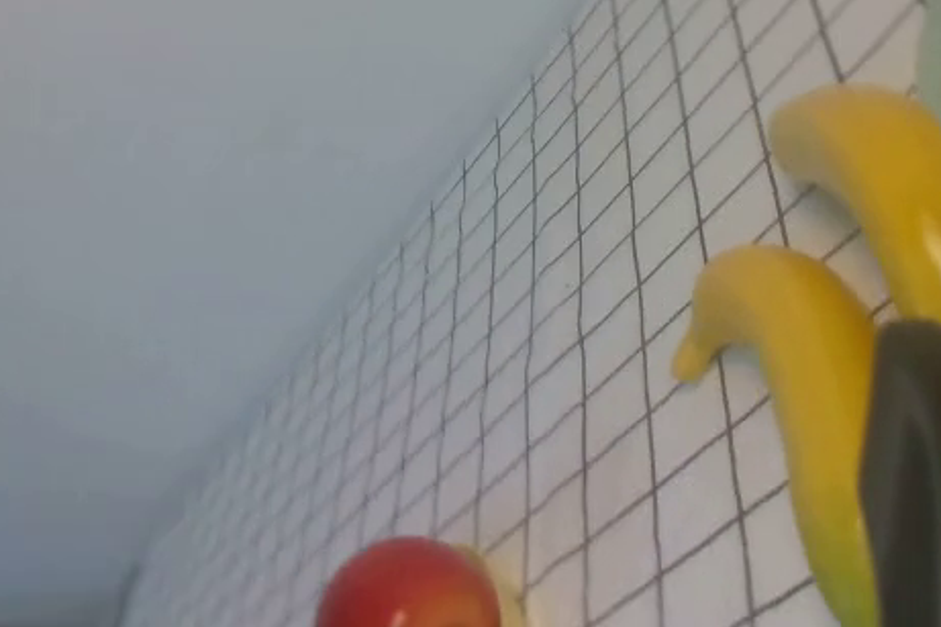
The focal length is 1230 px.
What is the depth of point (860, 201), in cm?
40.4
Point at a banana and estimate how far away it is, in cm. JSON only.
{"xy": [858, 139], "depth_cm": 41.5}
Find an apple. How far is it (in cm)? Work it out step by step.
Position in the image: (409, 593)
Endpoints: (323, 593), (494, 593)
Apparent size = 494 − 323 = 171 px
Real size ≈ 7.8 cm
Distance = focal length × real size ÷ apparent size = 1230 × 7.8 ÷ 171 = 56.1 cm
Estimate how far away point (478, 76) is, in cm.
95.3
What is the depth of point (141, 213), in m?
1.008
